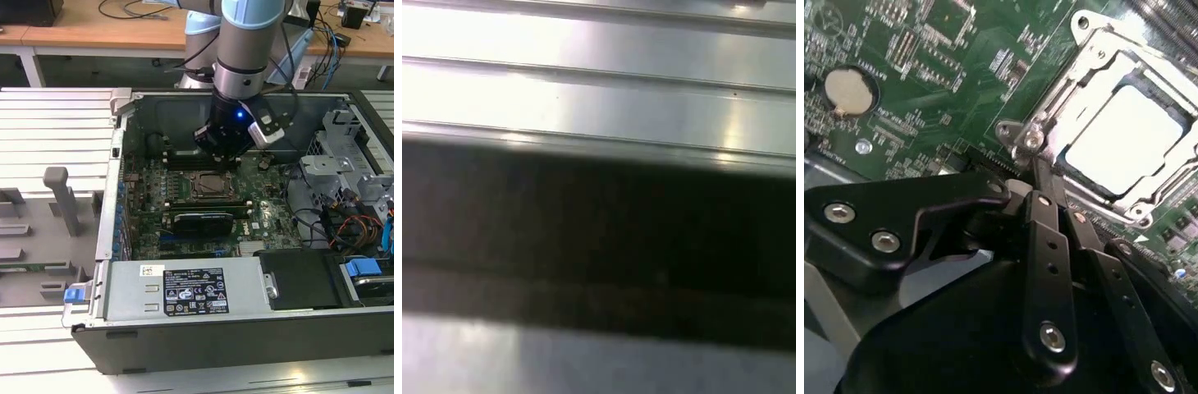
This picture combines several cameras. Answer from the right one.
camera-to-surface at <890, 161> distance (cm) ... 17
3D distance between the cpu seen at <1131, 139> and the surface at <999, 172> (cm) ... 7
true distance the surface at <824, 138> to the surface at <931, 330> (cm) ... 14
extra camera distance the surface at <999, 172> compared to the surface at <1002, 343> (cm) ... 10
depth order the surface at <931, 330> vs the surface at <824, 138> - farther ... surface at <824, 138>
3D dist the surface at <1002, 343> to the surface at <890, 161> (cm) ... 13
